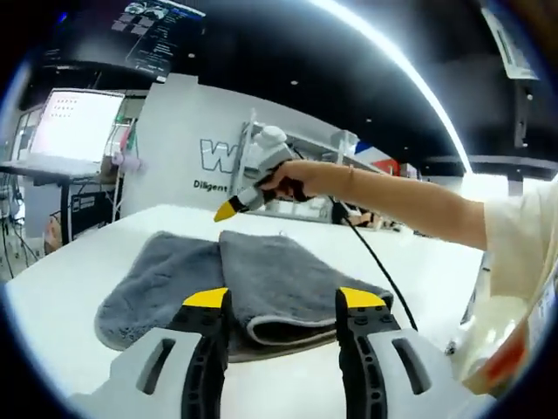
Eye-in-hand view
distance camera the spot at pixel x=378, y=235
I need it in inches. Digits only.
44.6
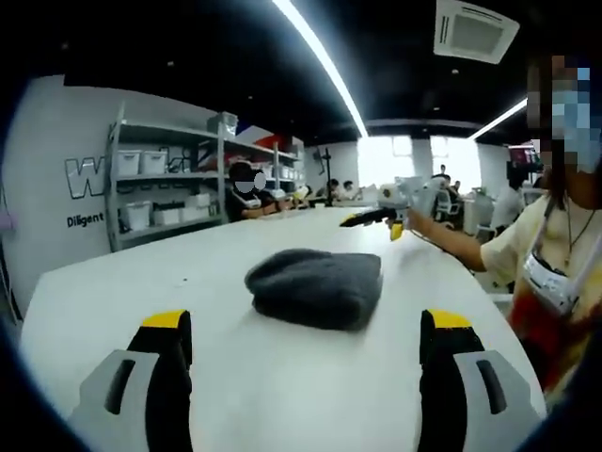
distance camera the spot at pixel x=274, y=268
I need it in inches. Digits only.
11.5
